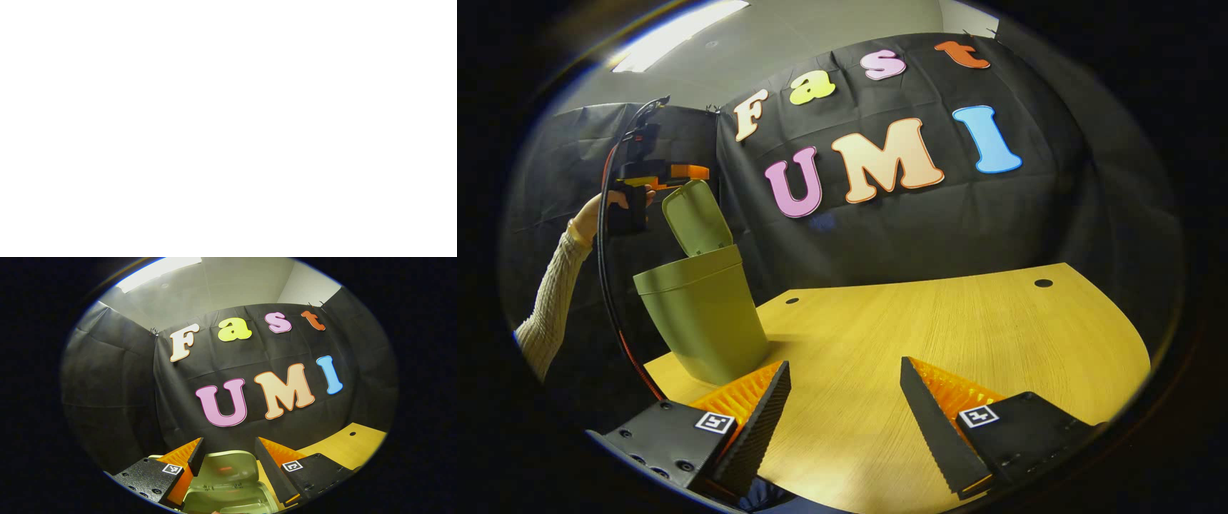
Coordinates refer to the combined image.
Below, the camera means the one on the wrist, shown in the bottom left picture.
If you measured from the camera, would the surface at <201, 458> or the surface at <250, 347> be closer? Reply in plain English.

Between the surface at <201, 458> and the surface at <250, 347>, the one closer to the camera is the surface at <201, 458>.

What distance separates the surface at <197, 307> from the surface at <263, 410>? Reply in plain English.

The estimated distance from the surface at <263, 410> to the surface at <197, 307> is 1.374m.

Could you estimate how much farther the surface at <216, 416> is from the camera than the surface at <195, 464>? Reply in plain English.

The front-to-back separation from the surface at <195, 464> back to the surface at <216, 416> is 0.523m.

